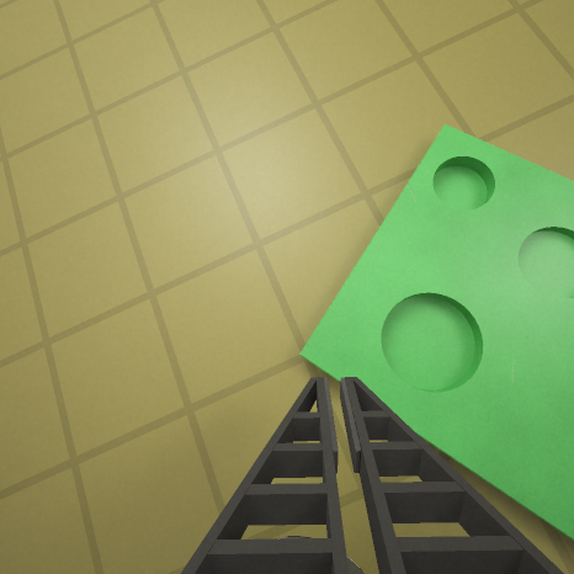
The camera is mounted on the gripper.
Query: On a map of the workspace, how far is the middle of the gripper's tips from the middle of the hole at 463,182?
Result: 10.2 cm
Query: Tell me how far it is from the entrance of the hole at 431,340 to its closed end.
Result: 0.8 cm
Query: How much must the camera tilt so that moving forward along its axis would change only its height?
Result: 14°
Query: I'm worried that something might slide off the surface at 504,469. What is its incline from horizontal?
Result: 0°
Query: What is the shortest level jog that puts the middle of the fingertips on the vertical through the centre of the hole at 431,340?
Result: 4.2 cm
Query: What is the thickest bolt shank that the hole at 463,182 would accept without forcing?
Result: 2.6 cm
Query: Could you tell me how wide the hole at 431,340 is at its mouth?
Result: 4.0 cm
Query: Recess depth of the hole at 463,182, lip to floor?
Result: 0.8 cm
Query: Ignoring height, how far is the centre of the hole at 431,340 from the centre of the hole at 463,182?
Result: 7.2 cm
